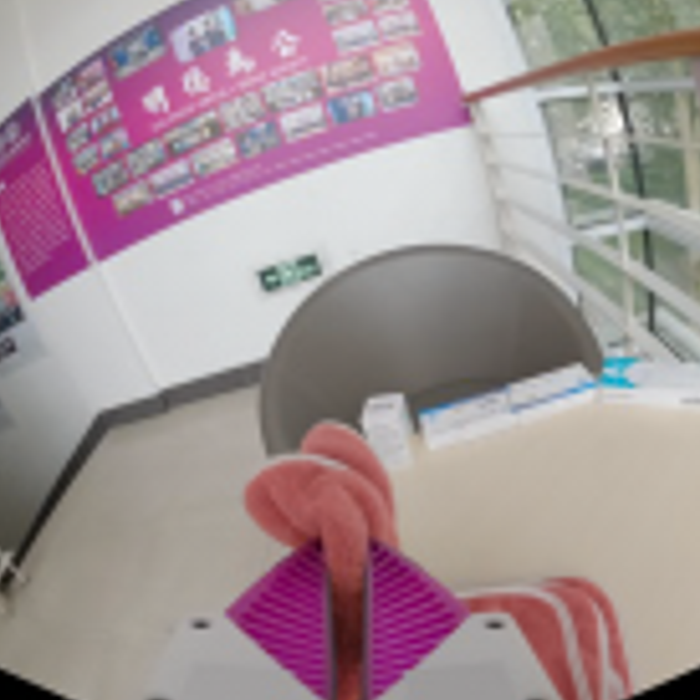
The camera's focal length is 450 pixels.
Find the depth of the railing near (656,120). Roughly 5.6 feet from the viewpoint.
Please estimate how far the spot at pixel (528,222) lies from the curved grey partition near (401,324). My estimate is 4.6 feet.
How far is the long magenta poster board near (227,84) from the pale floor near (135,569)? 7.4 feet or so.
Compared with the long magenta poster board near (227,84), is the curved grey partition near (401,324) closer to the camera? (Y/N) Y
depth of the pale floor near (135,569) 5.0 feet from the camera.
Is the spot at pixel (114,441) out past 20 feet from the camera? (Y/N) N
